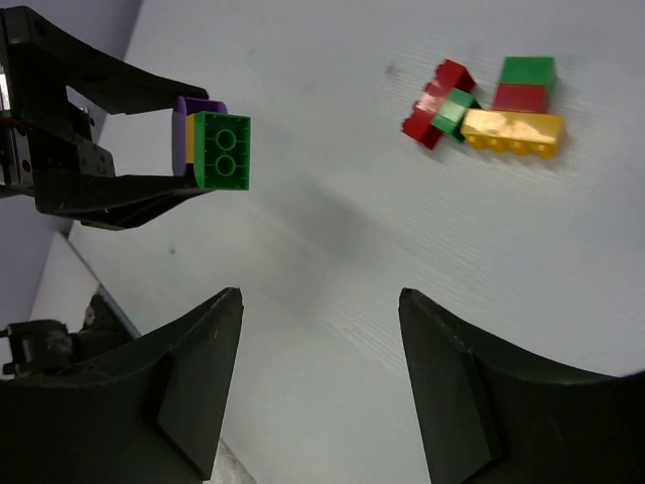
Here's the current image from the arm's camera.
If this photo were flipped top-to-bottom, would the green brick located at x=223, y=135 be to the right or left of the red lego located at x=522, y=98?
left

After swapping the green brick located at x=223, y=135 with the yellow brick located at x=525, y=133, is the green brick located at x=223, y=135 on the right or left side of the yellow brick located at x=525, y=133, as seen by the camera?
right

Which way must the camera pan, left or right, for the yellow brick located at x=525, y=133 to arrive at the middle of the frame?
right

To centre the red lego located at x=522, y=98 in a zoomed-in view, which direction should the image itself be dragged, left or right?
left

